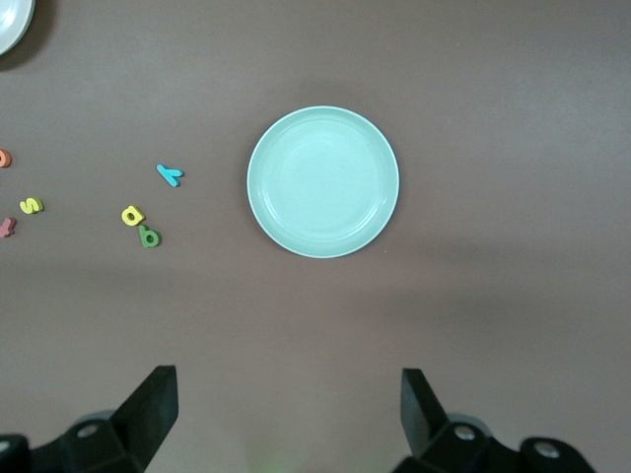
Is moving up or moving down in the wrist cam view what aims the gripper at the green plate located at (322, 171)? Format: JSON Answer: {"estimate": "up"}
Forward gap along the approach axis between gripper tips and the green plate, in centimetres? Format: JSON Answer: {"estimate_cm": 37}
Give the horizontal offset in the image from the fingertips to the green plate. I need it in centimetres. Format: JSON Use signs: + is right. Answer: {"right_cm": 2}
